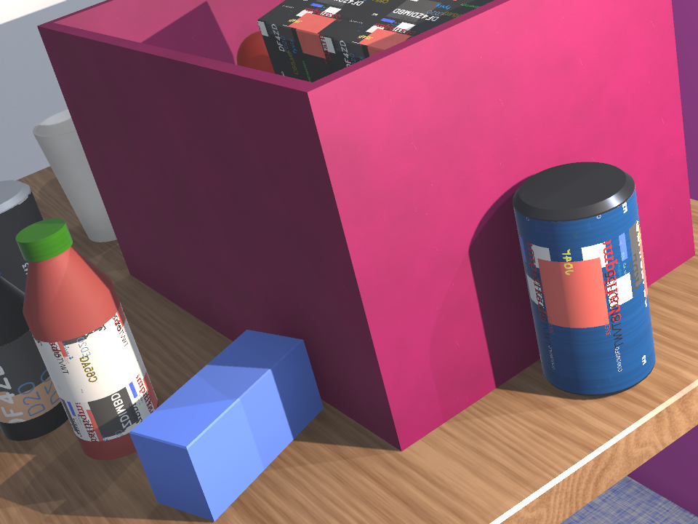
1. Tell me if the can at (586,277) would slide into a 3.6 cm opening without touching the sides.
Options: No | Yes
No
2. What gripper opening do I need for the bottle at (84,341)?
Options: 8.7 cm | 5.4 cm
5.4 cm
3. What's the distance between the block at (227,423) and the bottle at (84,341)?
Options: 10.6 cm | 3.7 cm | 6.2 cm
10.6 cm
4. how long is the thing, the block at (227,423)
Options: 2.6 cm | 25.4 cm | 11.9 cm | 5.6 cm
11.9 cm
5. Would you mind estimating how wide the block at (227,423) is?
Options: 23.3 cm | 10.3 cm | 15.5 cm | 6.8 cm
6.8 cm
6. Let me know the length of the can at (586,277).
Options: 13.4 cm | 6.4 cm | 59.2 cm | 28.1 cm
13.4 cm
